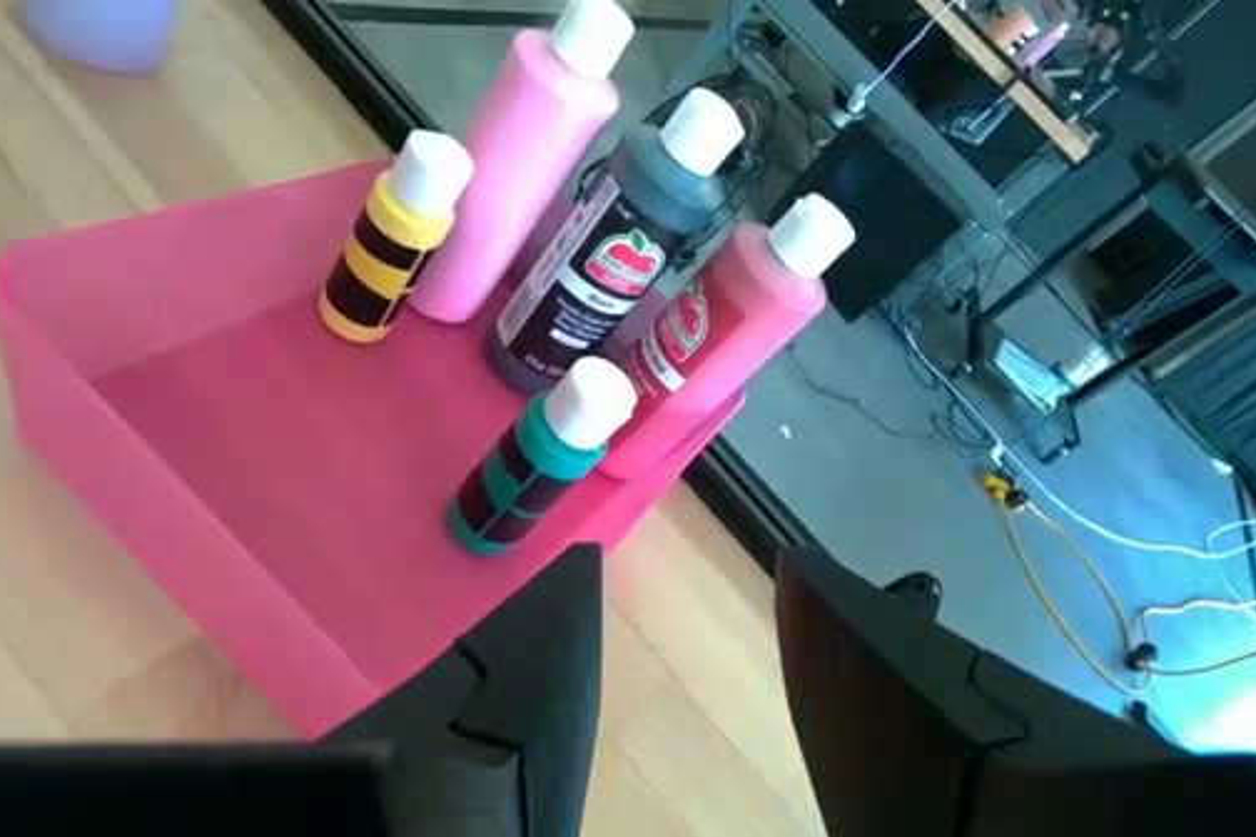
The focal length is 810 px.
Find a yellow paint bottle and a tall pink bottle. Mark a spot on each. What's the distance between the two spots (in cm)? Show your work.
Yellow paint bottle: at (407, 215), depth: about 31.9 cm
Tall pink bottle: at (551, 100), depth: about 31.8 cm
Offset in the image plane: about 7.3 cm
Depth offset = 31.9 - 31.8 = 0.1 cm
Straight-line distance = sqrt(offset in the image plane^2 + depth offset^2) = sqrt(7.3^2 + 0.1^2) = 7.3 cm
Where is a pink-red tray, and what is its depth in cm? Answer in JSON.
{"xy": [262, 447], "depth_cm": 31.1}
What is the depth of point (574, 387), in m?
0.28
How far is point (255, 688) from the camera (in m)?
0.26
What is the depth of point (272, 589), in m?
0.21
